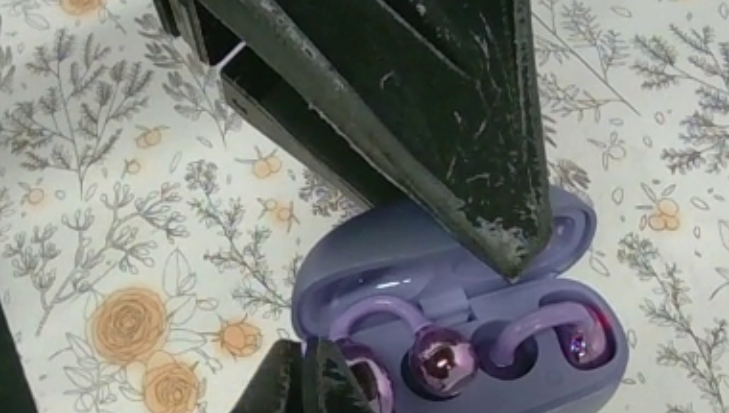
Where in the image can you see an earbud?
[367,379]

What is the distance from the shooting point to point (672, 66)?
436 millimetres

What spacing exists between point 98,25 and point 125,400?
0.764 ft

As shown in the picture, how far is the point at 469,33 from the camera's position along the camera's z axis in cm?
15.4

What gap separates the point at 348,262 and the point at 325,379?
41 millimetres

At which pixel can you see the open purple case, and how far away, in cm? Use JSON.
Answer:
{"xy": [505, 364], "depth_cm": 16.1}

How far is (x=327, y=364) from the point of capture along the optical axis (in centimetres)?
12.8

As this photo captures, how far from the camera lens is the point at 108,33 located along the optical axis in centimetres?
48.4

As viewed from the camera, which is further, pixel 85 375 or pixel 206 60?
pixel 85 375

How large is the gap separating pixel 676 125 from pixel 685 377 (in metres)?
0.128

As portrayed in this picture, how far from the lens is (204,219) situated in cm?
41.7

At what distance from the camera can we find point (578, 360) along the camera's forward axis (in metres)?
0.162

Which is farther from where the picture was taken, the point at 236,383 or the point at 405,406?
the point at 236,383

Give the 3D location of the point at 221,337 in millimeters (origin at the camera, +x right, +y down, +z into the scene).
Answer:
(-68, 62, 385)

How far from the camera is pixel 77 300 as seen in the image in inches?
15.78

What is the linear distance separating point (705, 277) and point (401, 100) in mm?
275

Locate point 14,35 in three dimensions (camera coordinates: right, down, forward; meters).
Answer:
(-0.211, -0.103, 0.492)

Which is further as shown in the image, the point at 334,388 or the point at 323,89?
the point at 323,89

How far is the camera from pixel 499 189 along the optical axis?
149 millimetres
